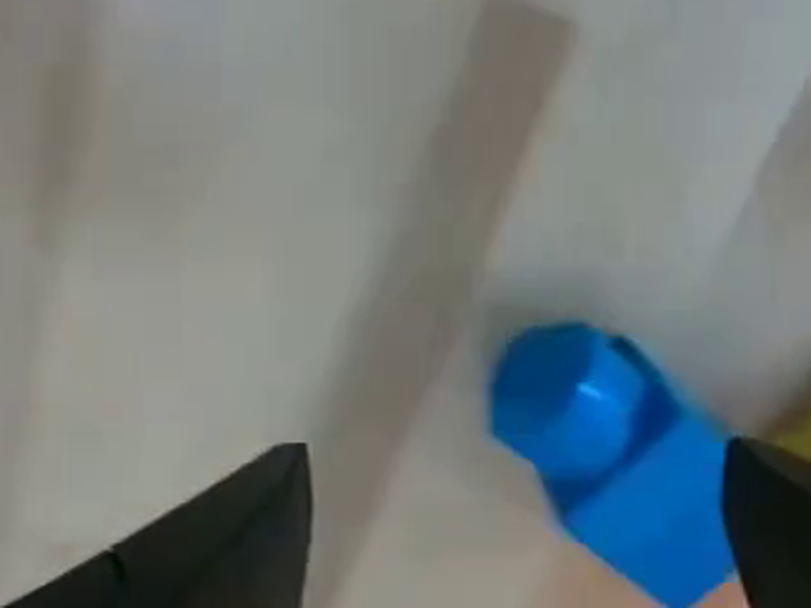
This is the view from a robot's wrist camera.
how much left or right till im lined up with the blue block
Roughly is fine.
14 mm to the right
Along the gripper's pointing direction, how far is the fingertip plane from the blue block?
Options: 16 mm | 7 mm | 35 mm
35 mm
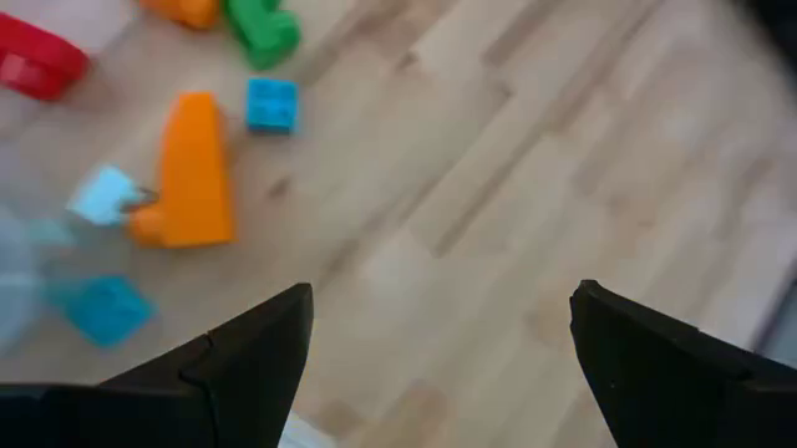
how much left or right till im lined up with the orange block at column 187, row 222
Options: 141 mm to the left | 141 mm to the right
141 mm to the left
Along the gripper's pointing direction, how far is the fingertip plane from the orange block at column 187, row 222?
Options: 133 mm | 62 mm
133 mm
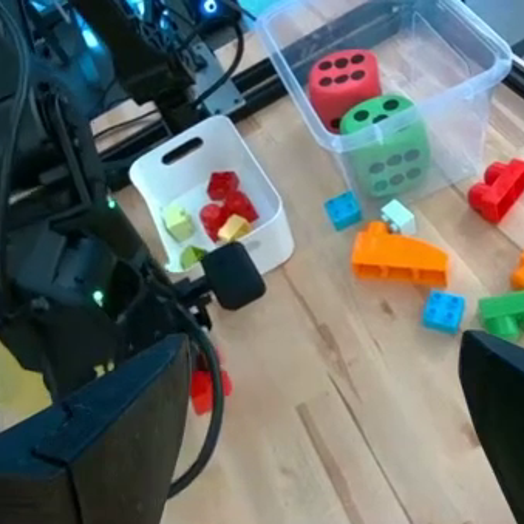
how much left or right till im lined up with the green die at column 391, row 163
Options: 89 mm to the right | 89 mm to the left
89 mm to the right
Along the gripper's pointing direction, how far is the fingertip plane from the green die at column 391, row 163?
Options: 1379 mm | 736 mm | 210 mm | 393 mm
393 mm
